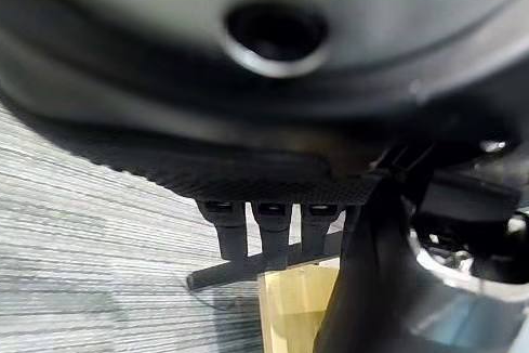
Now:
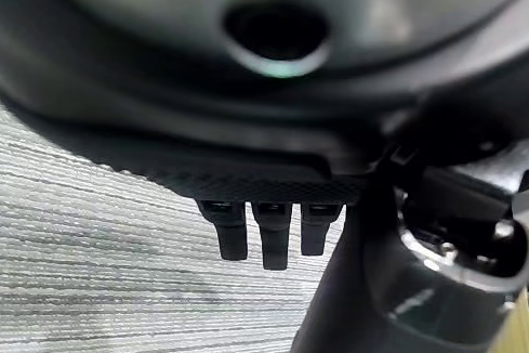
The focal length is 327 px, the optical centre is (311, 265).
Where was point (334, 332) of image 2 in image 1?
on the gripper
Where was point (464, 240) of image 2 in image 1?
on the gripper
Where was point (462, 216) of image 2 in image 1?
on the gripper
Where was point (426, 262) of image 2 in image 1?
moved
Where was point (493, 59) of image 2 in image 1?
on the gripper
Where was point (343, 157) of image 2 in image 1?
on the gripper
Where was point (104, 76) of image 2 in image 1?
on the gripper
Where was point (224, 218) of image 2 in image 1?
on the gripper
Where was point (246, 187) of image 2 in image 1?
on the gripper
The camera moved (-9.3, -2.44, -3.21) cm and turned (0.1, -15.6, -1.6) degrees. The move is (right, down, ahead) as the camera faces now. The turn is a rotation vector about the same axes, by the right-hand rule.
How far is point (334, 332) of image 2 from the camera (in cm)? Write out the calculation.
In image 1: it moves with the camera, so can't triangulate
Depth ≈ 6.7 cm
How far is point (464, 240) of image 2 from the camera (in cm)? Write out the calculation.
In image 1: it moves with the camera, so can't triangulate
Depth ≈ 6.1 cm
